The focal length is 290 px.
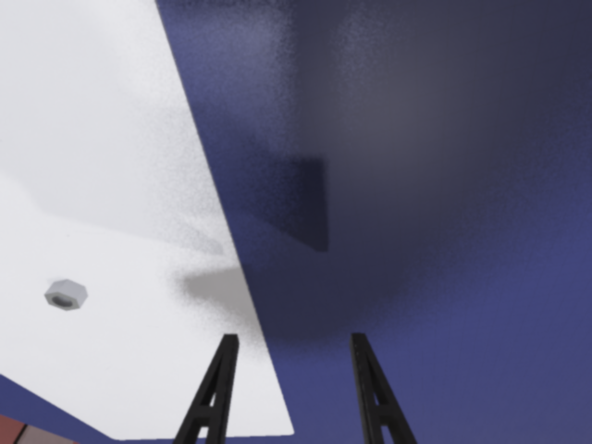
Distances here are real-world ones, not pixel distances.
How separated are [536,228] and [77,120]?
0.653ft

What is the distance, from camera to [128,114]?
0.332 ft

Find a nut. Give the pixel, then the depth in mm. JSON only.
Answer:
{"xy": [67, 291], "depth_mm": 155}

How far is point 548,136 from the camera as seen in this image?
10.9cm

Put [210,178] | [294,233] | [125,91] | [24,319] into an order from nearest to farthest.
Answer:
[125,91]
[210,178]
[294,233]
[24,319]

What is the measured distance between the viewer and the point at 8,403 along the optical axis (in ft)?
0.925

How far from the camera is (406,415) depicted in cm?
30.6

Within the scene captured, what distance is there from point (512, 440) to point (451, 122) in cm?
46.1

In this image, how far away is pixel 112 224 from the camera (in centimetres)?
13.3

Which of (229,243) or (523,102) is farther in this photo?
(229,243)

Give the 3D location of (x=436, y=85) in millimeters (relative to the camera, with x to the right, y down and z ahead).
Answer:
(47, -46, 97)

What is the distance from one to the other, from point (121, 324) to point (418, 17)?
22.1 cm

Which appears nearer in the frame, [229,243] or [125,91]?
[125,91]

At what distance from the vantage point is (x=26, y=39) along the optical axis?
8.7 centimetres

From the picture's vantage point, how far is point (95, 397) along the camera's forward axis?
0.876 feet

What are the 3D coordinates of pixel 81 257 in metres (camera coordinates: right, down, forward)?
(-0.109, 0.018, 0.148)

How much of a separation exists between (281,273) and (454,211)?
0.090m

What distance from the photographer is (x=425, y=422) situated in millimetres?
319
